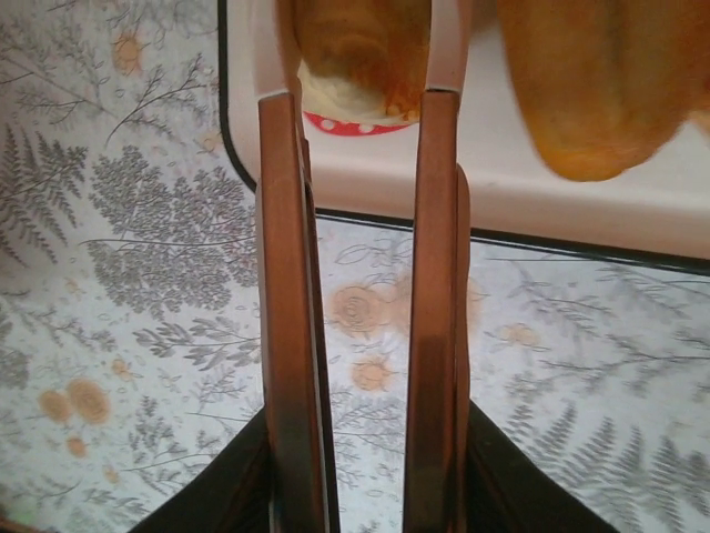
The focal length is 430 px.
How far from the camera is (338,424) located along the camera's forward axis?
0.851 ft

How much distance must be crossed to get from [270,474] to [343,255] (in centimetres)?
15.5

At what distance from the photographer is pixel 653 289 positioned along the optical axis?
0.185 metres

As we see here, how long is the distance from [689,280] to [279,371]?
18.5cm

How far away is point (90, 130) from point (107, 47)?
1.92 inches

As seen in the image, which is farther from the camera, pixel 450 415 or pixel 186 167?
pixel 186 167

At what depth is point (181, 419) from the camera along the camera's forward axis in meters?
0.302

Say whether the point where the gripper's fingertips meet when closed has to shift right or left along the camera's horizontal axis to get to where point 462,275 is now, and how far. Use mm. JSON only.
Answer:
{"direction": "right", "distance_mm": 18}

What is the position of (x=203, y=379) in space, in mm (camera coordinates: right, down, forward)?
(-101, 71, 284)

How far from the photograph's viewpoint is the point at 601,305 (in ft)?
0.636

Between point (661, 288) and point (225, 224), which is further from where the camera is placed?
point (225, 224)

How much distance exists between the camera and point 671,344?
7.46 inches

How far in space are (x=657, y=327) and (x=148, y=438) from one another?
0.332 meters

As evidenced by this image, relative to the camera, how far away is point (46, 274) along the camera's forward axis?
0.991 feet

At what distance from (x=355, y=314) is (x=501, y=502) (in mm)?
172

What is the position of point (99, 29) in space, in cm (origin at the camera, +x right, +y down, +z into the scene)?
(-14.0, -13.1, 23.3)

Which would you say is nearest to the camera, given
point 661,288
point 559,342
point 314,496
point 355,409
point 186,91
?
point 314,496

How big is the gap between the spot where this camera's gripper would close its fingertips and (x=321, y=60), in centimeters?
9.0

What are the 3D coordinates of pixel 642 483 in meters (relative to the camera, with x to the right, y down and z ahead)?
(0.142, 0.106, 0.212)

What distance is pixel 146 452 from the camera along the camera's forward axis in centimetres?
32.4

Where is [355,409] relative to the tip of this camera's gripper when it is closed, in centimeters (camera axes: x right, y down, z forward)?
(-0.3, 4.9, 15.6)

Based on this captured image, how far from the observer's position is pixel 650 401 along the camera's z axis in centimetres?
19.9

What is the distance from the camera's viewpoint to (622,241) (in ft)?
0.596

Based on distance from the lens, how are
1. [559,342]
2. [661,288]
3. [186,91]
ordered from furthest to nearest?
[186,91]
[559,342]
[661,288]

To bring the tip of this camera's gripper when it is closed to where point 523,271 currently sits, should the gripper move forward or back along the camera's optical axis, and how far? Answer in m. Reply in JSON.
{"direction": "forward", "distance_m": 0.104}

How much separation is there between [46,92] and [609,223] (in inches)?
12.39

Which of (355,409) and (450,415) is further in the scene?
(355,409)
